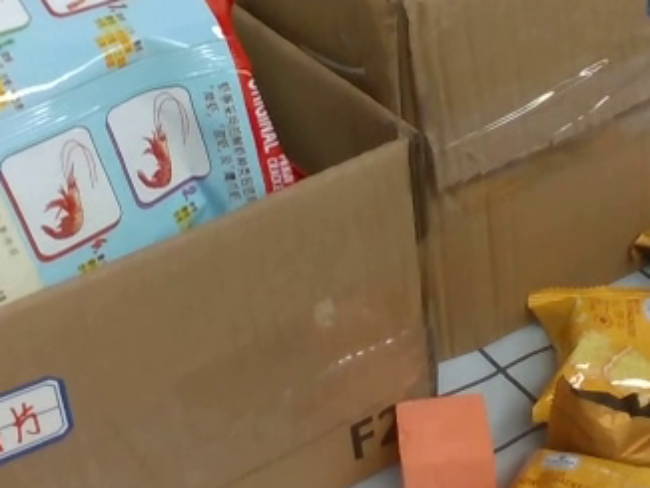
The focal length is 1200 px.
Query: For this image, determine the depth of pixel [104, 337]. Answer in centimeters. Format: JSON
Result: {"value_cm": 39.7}
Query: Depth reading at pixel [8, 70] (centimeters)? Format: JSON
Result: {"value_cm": 40.7}
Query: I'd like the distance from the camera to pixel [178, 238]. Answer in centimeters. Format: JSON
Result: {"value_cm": 39.8}
